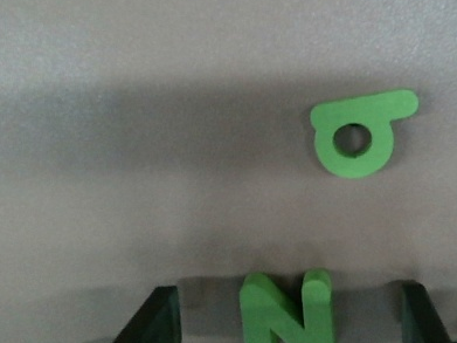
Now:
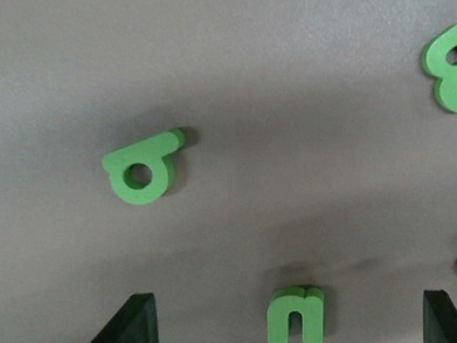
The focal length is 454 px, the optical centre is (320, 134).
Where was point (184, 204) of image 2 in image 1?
[392, 186]
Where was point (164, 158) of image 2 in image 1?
[392, 122]
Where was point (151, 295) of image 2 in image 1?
on the gripper
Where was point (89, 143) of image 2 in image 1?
[290, 87]
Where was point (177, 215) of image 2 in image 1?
[380, 200]
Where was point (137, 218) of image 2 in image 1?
[328, 194]
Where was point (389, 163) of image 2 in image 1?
out of view
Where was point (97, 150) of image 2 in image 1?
[298, 98]
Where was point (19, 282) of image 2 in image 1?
[157, 249]
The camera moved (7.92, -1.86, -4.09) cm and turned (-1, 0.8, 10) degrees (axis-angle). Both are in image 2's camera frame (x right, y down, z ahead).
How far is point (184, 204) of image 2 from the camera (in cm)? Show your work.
Same point in image 1: (392, 186)
Lens distortion: small
Without the rotation = (392, 186) rotated by (1, -0.8, -10) degrees = (393, 165)
Parallax in x = 393 - 184 = 209 px
Pixels from centre = 393 - 320 = 73 px
Depth = (focal length × move right - pixels from centre × move ahead) / parallax = (454 × 7.92 - 73 × (-4.09)) / 209 = (3595.68 - (-298.57)) / 209 = 3894.25 / 209 = 18.6 cm
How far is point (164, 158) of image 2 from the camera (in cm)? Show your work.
Same point in image 1: (392, 122)
Lens distortion: small
Without the rotation = (392, 122) rotated by (1, -0.8, -10) degrees = (382, 102)
Parallax in x = 382 - 164 = 218 px
Pixels from centre = 382 - 320 = 62 px
Depth = (focal length × move right - pixels from centre × move ahead) / parallax = (454 × 7.92 - 62 × (-4.09)) / 218 = (3595.68 - (-253.58)) / 218 = 3849.26 / 218 = 17.7 cm
